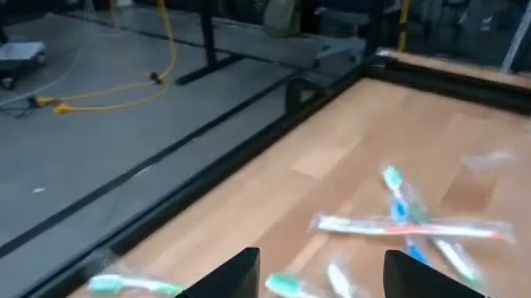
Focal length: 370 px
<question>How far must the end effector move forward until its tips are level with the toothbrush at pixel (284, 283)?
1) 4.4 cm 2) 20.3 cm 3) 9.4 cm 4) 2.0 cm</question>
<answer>2) 20.3 cm</answer>
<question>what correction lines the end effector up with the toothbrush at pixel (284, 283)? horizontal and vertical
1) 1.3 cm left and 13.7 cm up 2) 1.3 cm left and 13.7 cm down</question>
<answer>2) 1.3 cm left and 13.7 cm down</answer>
